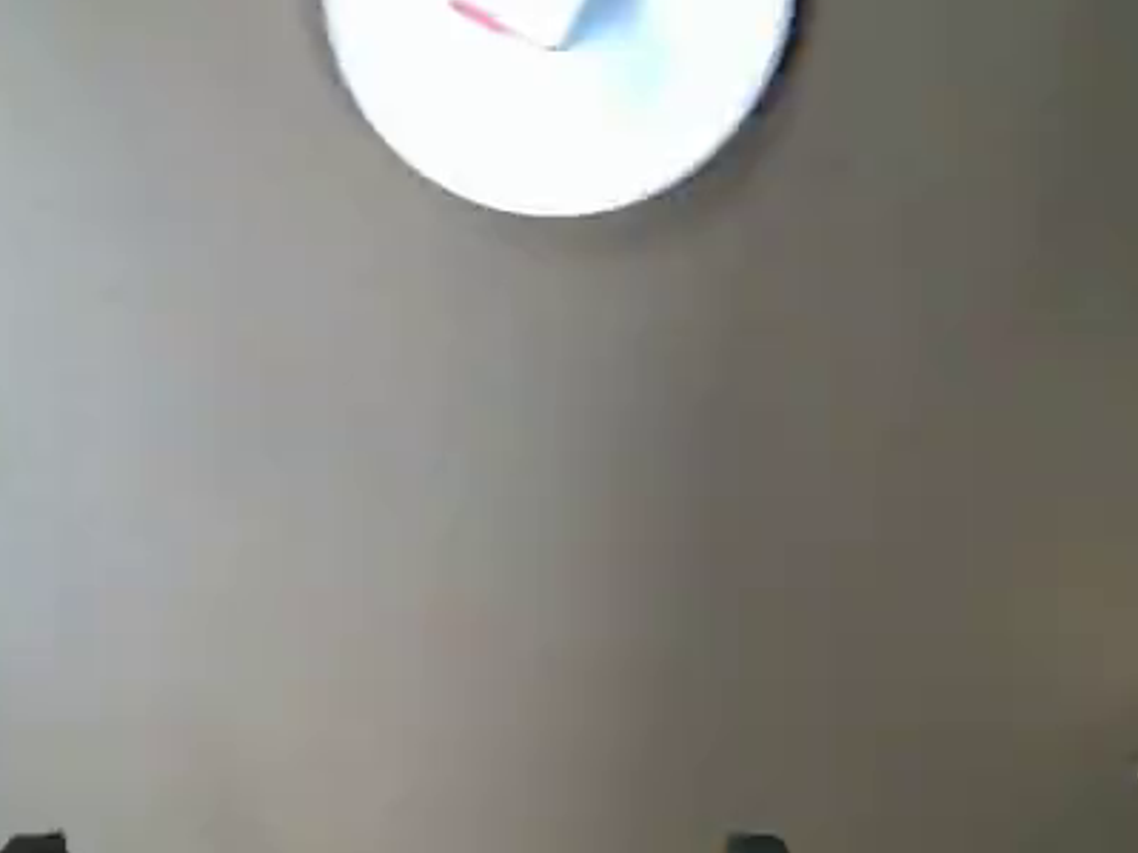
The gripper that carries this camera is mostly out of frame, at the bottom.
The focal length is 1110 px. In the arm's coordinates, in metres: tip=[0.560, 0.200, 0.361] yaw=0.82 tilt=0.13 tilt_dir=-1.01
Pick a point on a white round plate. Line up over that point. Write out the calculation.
White round plate: pixel (574, 129)
Going straight down, the gripper lands at: (477, 387)
Error right in the picture: about 0.043 m
Error up in the picture: about 0.111 m
Picture right, in the arm's axes = (cos(yaw), sin(yaw)) = (cos(0.82), sin(0.82)) = (0.682, 0.731)
Picture up, in the arm's axes = (-sin(yaw), cos(yaw)) = (-0.731, 0.682)
Move = error right * picture right + error up * picture up = 0.043 * (0.682, 0.731) + 0.111 * (-0.731, 0.682) = (-0.052, 0.107) m
New position = tip + move = (0.560, 0.200) + (-0.052, 0.107) = (0.508, 0.307) m
Distance to move = sqrt((-0.052)^2 + 0.107^2) = 0.119 m
Lined up to begin with (within 0.02 m)? 0.119 >= 0.02, so no
